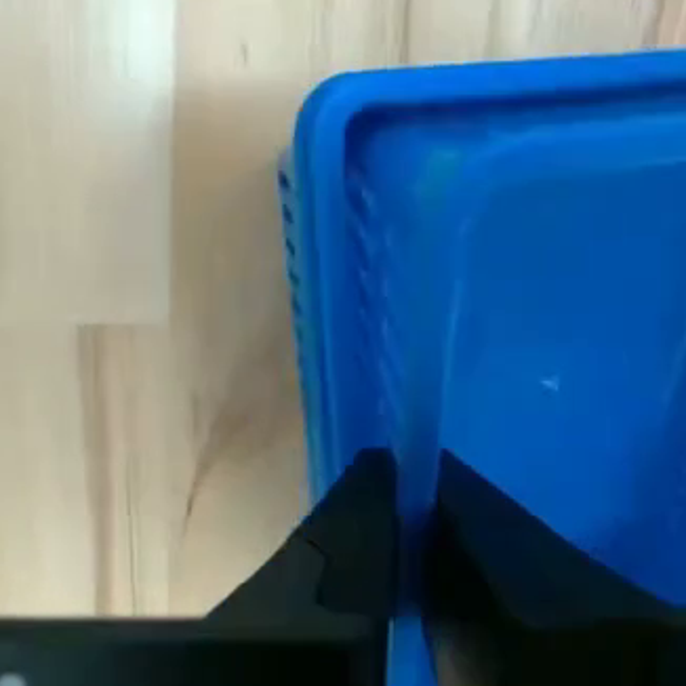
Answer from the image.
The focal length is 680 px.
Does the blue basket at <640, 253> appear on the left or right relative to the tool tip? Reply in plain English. With the gripper as reference, the blue basket at <640, 253> sits to the right.
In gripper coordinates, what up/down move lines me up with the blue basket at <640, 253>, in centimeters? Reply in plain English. The up/down offset of the blue basket at <640, 253> from the tool axis, in gripper coordinates, is 2.3 centimeters up.
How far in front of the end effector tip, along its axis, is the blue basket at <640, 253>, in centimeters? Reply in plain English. Along the tool axis, the blue basket at <640, 253> sits beyond the tool tip by 6.1 centimeters.
